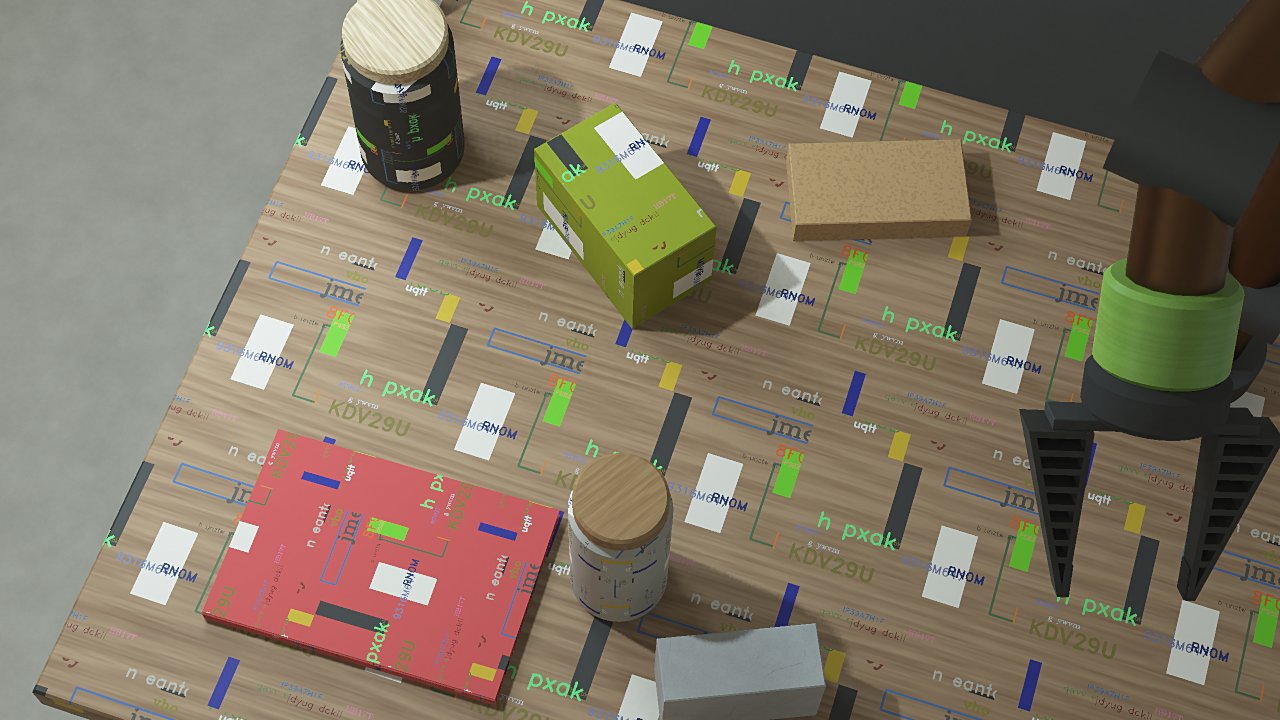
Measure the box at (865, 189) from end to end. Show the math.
Real size ≈ 12.9 cm
Edge pixels: (789, 192), (967, 187)
Apparent size = √((967 - 789)² + (192 - 187)²) = 178 px
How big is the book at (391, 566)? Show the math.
Real size ≈ 20.1 cm
Edge pixels: (240, 521), (528, 607)
Apparent size = √((528 - 240)² + (607 - 521)²) = 301 px
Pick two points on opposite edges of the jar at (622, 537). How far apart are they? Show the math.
Real size ≈ 6.1 cm
Edge pixels: (569, 537), (670, 537)
Apparent size = 670 - 569 = 101 px
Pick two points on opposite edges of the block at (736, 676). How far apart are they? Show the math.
Real size ≈ 10.4 cm
Edge pixels: (656, 684), (822, 668)
Apparent size = √((822 - 656)² + (684 - 668)²) = 167 px
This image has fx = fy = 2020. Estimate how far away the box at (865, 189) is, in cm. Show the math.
Depth = focal length · real size / apparent size = 2020 · 12.9 / 178 = 146.4 cm
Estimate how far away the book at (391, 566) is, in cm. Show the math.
Depth = focal length · real size / apparent size = 2020 · 20.1 / 301 = 134.9 cm
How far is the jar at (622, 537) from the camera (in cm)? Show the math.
Depth = focal length · real size / apparent size = 2020 · 6.1 / 101 = 122.0 cm
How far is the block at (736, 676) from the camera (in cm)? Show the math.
Depth = focal length · real size / apparent size = 2020 · 10.4 / 167 = 125.8 cm
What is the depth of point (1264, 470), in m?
1.002
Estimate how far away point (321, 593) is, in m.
1.326
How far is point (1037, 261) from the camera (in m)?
1.458
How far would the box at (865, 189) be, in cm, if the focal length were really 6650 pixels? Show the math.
Depth = focal length · real size / apparent size = 6650 · 12.9 / 178 = 481.9 cm
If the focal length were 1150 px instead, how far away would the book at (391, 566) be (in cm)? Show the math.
Depth = focal length · real size / apparent size = 1150 · 20.1 / 301 = 76.8 cm
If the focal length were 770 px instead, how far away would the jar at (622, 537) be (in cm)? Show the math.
Depth = focal length · real size / apparent size = 770 · 6.1 / 101 = 46.5 cm
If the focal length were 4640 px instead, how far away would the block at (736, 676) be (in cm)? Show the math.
Depth = focal length · real size / apparent size = 4640 · 10.4 / 167 = 289.0 cm
